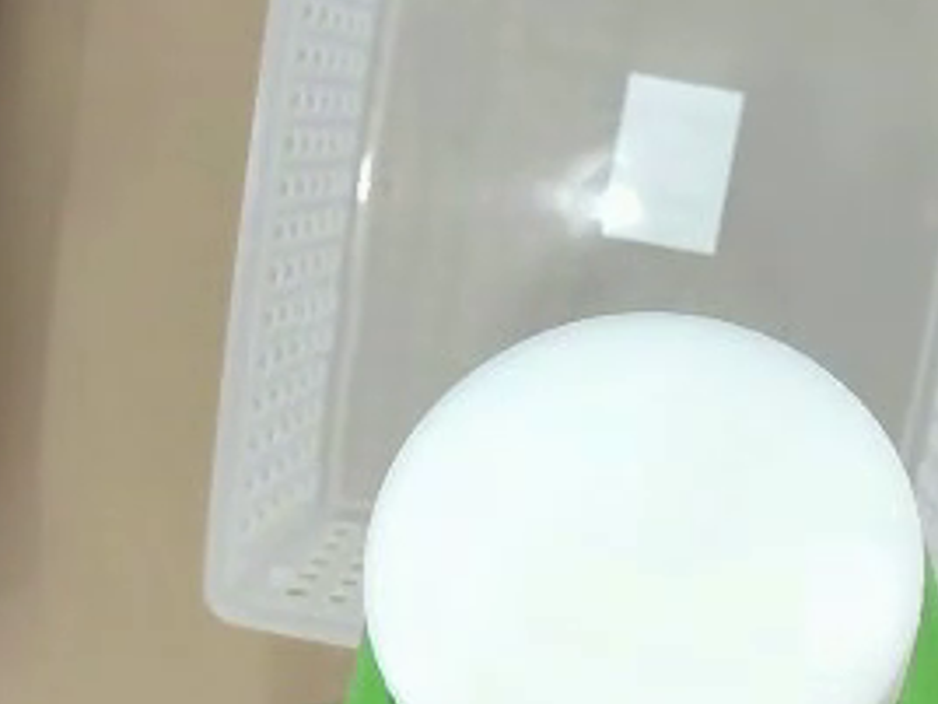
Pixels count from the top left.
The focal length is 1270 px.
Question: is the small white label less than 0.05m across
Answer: yep

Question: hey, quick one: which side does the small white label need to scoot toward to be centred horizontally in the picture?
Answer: left

